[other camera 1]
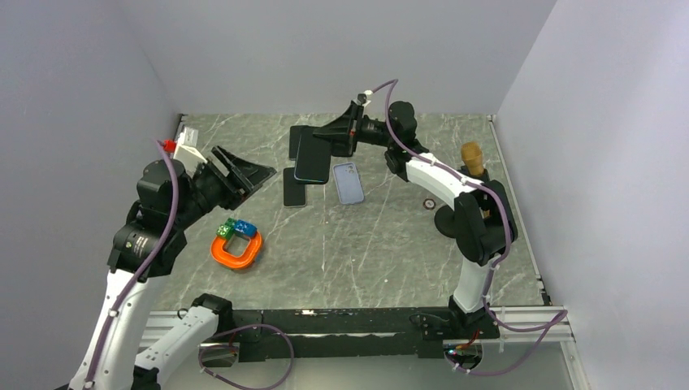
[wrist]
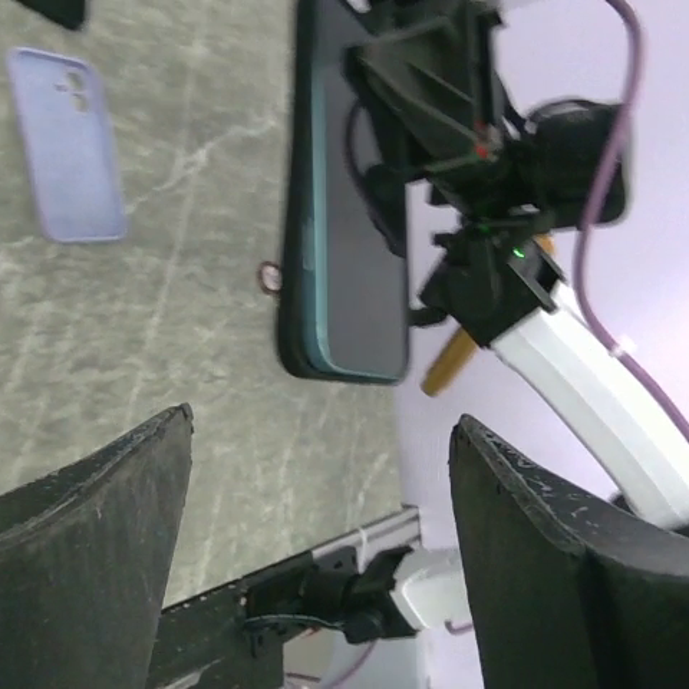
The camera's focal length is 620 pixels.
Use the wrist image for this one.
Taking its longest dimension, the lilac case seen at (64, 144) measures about 6.1 in.
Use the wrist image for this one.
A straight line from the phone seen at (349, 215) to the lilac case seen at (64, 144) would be 14.7 in long.
